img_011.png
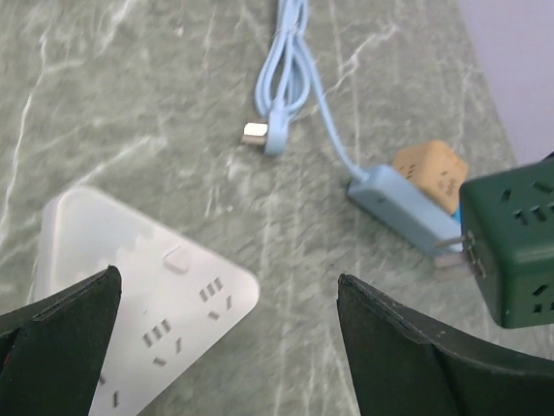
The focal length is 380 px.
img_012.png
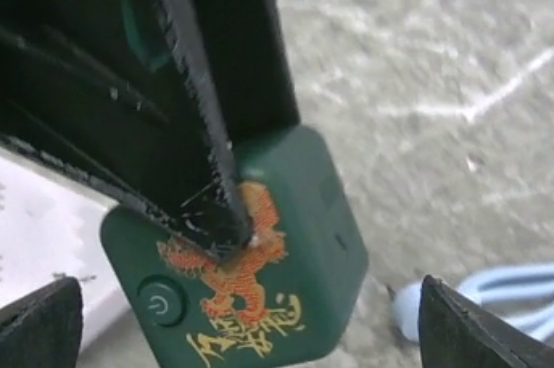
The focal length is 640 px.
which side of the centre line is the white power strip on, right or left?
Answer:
left
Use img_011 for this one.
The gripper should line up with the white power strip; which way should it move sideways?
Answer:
left
